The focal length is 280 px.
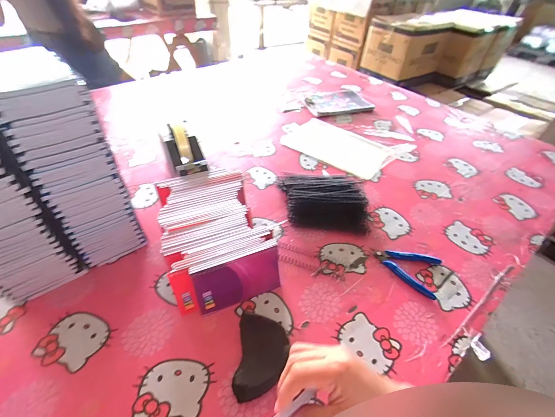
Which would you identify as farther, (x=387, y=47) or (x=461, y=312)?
(x=387, y=47)

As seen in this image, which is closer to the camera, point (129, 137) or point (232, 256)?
point (232, 256)

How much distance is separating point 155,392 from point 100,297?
174 mm

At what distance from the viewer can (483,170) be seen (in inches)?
27.54

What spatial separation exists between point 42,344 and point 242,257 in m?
0.29

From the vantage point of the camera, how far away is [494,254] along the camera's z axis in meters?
0.52

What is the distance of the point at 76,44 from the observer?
127.4 centimetres

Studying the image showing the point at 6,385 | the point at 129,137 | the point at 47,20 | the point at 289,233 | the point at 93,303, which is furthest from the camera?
the point at 47,20

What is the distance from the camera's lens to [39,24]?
49.88 inches

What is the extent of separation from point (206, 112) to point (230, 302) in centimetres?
70.5

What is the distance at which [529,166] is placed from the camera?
720mm

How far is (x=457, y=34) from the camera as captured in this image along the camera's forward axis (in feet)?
5.57

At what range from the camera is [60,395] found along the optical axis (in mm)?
333

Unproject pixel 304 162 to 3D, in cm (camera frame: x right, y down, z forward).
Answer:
(6.9, -11.6, 69.5)

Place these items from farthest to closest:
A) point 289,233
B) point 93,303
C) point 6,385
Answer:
point 289,233 > point 93,303 > point 6,385

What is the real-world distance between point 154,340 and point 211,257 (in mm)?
136

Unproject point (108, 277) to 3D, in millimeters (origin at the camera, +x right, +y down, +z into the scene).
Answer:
(-276, 112, 449)

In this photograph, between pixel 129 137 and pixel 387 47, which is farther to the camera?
pixel 387 47

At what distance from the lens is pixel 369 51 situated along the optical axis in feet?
6.08

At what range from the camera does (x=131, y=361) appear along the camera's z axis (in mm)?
362

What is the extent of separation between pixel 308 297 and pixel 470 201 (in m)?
0.45

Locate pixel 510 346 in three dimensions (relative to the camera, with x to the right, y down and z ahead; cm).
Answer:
(101.9, 60.2, 120.4)

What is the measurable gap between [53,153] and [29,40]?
1500 millimetres
